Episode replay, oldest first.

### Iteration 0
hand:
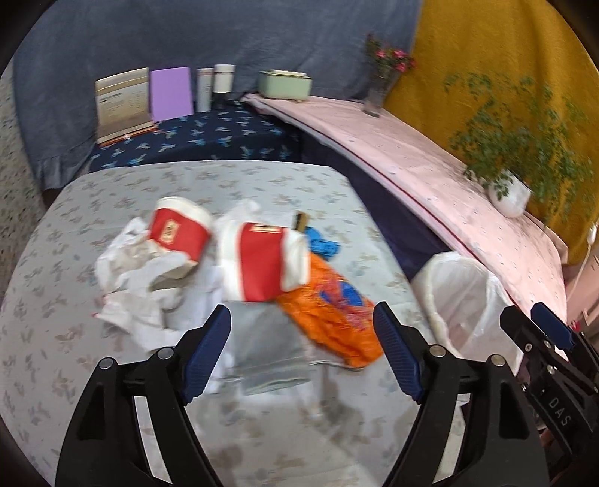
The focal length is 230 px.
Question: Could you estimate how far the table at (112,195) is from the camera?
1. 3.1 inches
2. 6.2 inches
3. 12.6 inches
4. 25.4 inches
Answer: 3


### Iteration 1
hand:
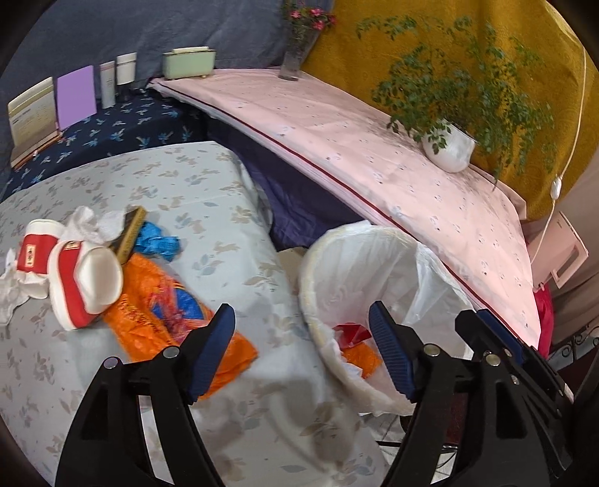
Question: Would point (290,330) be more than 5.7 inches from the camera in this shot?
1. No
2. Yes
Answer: 2


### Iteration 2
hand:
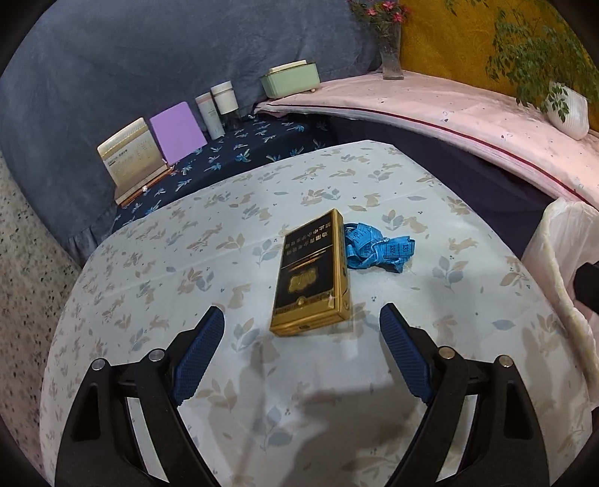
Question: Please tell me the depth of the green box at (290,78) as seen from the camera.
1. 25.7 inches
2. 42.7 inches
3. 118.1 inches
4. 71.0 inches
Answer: 1

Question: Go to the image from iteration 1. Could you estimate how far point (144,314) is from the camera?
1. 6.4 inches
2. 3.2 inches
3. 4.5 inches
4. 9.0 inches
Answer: 1

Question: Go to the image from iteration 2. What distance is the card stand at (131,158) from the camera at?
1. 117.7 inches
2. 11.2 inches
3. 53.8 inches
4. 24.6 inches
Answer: 4

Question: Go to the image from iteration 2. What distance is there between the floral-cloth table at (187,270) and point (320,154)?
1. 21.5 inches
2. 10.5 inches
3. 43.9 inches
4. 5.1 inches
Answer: 2

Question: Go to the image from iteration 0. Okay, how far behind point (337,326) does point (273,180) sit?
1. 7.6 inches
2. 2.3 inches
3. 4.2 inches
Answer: 1

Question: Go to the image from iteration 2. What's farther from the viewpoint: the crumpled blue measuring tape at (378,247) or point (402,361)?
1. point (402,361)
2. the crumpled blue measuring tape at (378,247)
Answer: 2

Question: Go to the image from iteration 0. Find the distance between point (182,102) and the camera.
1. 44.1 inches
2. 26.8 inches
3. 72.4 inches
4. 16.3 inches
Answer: 2

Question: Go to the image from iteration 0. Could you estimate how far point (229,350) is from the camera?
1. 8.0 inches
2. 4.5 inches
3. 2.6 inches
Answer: 1

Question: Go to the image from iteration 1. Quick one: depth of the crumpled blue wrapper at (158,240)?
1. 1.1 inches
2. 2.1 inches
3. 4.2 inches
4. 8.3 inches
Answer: 4

